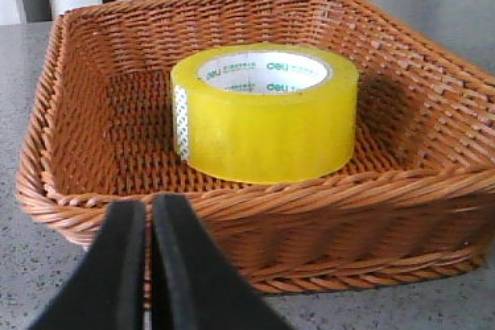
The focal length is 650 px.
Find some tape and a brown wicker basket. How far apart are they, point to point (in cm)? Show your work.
Tape: pixel (263, 111), depth: about 33.9 cm
Brown wicker basket: pixel (457, 152), depth: about 33.8 cm
Difference across the image: about 10.2 cm
Depth difference = 33.9 - 33.8 = 0.1 cm
Distance = sqrt(difference across the image^2 + depth difference^2) = sqrt(10.2^2 + 0.1^2) = 10.2 cm
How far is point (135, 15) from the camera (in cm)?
54.2
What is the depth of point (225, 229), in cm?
24.5
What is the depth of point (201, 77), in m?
0.402
